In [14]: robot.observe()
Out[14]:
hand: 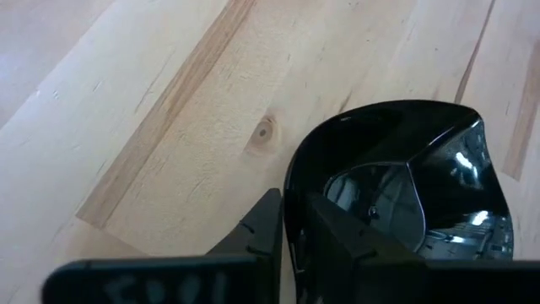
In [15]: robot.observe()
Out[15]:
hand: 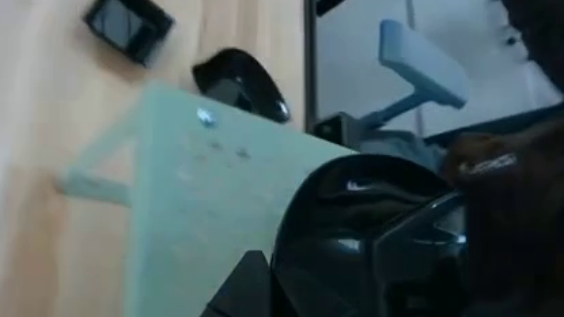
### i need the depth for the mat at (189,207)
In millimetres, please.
179 mm

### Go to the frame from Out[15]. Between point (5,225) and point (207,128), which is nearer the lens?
point (207,128)

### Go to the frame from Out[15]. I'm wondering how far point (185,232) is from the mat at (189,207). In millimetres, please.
11 mm

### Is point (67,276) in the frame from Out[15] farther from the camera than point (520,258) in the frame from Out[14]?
yes

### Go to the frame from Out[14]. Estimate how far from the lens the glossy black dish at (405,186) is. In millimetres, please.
111 mm

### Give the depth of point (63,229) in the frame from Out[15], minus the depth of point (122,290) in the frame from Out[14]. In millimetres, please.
245 mm

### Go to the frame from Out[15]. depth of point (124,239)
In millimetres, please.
309 mm

